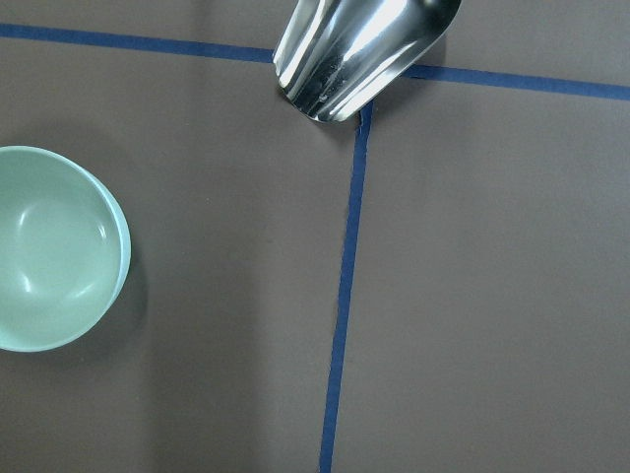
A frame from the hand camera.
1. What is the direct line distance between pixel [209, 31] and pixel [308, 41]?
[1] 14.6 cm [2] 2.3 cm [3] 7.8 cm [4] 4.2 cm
[3]
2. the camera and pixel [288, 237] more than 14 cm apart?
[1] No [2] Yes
[2]
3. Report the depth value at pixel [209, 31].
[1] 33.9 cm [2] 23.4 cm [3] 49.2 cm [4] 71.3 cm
[1]
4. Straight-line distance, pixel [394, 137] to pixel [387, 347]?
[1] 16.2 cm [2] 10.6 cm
[1]
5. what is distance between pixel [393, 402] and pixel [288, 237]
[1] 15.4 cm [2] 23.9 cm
[1]
